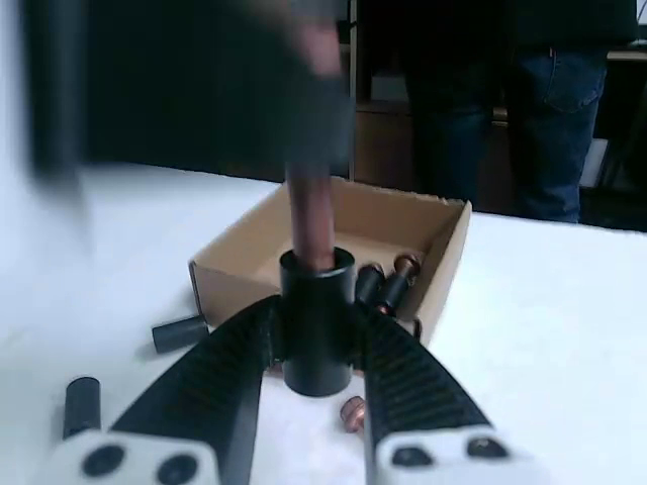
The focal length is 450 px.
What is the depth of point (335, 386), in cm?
13.3
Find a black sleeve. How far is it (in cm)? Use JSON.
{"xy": [318, 322], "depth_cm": 12.3}
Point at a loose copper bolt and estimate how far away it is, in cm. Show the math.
Pixel: (354, 411)
Edge pixels: (352, 397), (352, 431)
Size in pixels = 431 - 397 = 34 px
True size ≈ 1.7 cm
Distance = focal length × true size / size in pixels = 450 × 1.7 / 34 = 22.5 cm
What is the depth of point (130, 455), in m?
0.073
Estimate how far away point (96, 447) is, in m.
0.074
